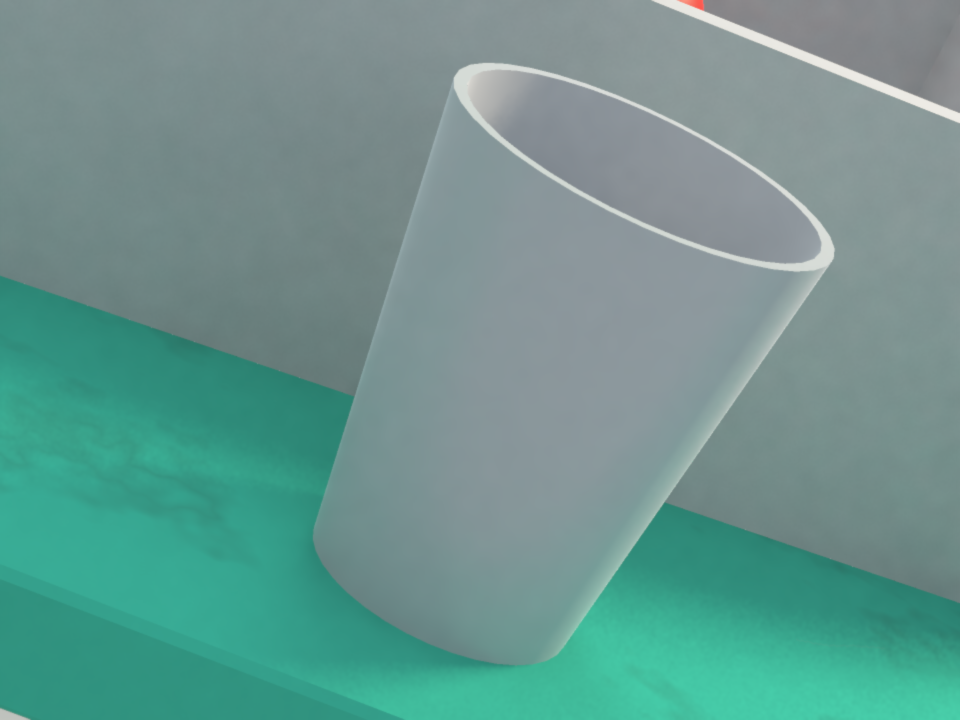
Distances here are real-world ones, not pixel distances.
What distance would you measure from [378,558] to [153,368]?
0.096 m

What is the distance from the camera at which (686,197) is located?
2.053 feet

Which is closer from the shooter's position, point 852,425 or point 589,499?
point 589,499

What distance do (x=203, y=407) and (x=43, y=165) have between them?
2.70 inches

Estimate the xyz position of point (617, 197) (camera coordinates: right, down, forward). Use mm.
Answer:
(31, -36, 629)

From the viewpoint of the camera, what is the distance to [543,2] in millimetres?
659

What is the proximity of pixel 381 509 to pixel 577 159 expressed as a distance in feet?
0.309

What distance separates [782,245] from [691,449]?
0.052 m

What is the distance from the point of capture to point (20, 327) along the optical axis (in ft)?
2.129

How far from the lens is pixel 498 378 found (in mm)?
566

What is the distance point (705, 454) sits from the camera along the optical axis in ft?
2.353

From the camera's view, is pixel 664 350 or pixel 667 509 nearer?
pixel 664 350

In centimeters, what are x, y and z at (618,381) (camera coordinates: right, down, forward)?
(2.8, 0.4, 56.3)

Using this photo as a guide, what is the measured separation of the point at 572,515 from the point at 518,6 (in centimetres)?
13.9

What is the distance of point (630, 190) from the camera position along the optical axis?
0.629m

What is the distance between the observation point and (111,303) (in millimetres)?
677

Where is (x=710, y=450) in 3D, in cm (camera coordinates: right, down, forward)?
(5.9, 2.3, 71.7)

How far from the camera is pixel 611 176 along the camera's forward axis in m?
0.628

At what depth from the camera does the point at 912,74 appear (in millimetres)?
996

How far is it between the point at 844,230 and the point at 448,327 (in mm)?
160
